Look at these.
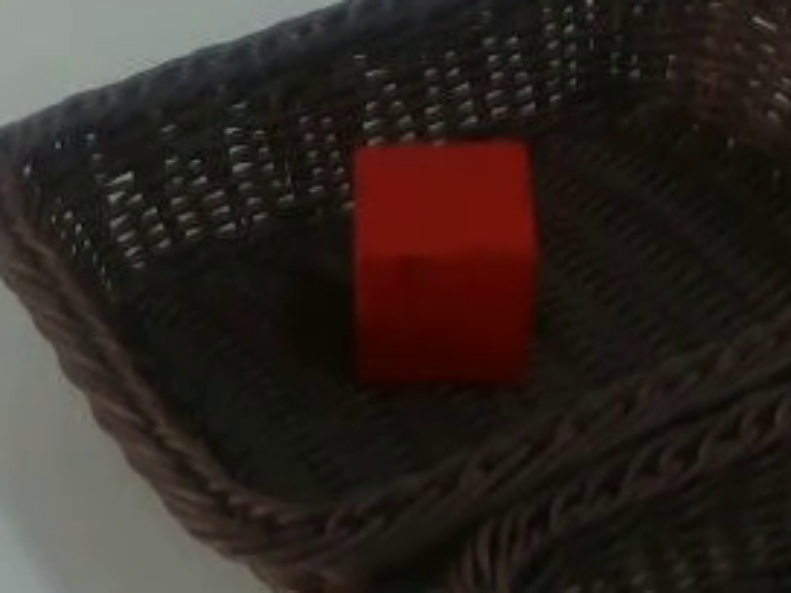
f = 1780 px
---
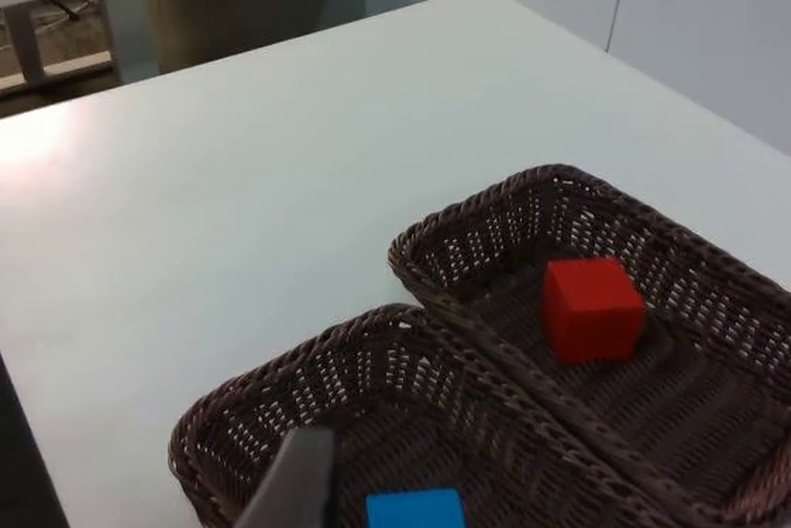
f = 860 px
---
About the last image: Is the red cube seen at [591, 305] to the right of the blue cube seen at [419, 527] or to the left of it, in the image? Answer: right
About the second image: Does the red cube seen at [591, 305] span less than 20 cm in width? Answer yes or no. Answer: Yes.
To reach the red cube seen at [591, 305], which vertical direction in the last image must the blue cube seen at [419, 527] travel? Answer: up
